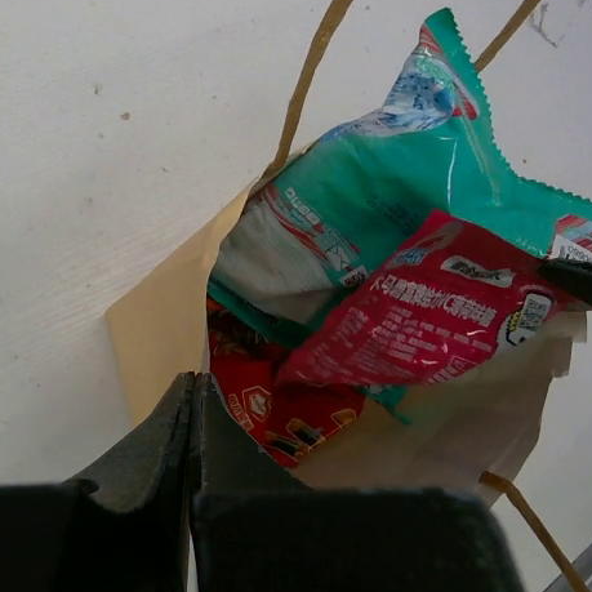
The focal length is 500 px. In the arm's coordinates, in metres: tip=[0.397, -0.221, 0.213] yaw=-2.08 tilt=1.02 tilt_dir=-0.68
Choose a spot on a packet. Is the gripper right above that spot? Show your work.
Packet: pixel (458, 296)
Going straight down, the gripper lands at: (131, 374)
Offset right in the image ≈ 0.084 m
Offset up in the image ≈ 0.026 m
Image right, in the arm's axes = (cos(yaw), sin(yaw)) = (cos(-2.08), sin(-2.08)) = (-0.487, -0.873)
Image up, in the arm's axes = (-sin(yaw), cos(yaw)) = (0.873, -0.487)
Move = offset right · image right + offset up · image up = 0.084 · (-0.487, -0.873) + 0.026 · (0.873, -0.487) = (-0.018, -0.086) m
Goal = tip + move = (0.397, -0.221) + (-0.018, -0.086) = (0.379, -0.307) m
Distance to move = √((-0.018)² + (-0.086)²) = 0.088 m
Lined up (within 0.02 m)? 0.088 ≥ 0.02, so no
